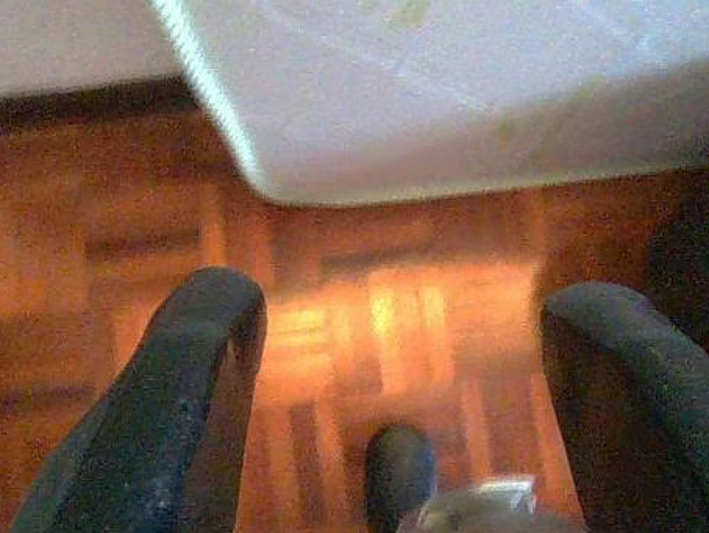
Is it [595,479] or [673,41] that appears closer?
[595,479]

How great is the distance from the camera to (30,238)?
67.5 cm

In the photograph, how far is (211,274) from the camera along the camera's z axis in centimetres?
10.0

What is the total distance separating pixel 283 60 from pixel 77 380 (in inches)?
17.81

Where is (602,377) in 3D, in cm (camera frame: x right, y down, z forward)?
(3.2, 1.4, 8.1)

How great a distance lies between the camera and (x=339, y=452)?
62.9 cm

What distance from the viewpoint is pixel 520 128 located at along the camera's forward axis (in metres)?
0.495

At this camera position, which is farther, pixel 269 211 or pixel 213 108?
pixel 269 211

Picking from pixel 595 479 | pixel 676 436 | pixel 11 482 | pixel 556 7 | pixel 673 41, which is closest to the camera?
pixel 676 436

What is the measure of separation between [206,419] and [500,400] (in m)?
0.603

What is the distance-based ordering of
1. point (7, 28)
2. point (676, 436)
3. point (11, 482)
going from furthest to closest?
1. point (11, 482)
2. point (7, 28)
3. point (676, 436)

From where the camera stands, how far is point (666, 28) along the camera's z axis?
364 millimetres

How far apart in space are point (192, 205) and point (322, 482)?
0.313 m

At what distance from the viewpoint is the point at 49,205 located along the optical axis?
681 mm

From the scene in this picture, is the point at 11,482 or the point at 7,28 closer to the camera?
the point at 7,28

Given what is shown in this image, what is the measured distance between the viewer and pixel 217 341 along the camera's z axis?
75 mm

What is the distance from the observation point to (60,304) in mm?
662

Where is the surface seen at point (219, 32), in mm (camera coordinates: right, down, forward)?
(-64, -112, 305)

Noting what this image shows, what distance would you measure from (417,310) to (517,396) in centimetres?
13.1

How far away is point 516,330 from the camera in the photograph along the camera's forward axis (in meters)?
0.647

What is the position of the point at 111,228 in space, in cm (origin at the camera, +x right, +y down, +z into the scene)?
(-25.6, -3.9, 67.5)

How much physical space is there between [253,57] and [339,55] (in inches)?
1.82

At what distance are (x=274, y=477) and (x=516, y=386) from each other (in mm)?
257
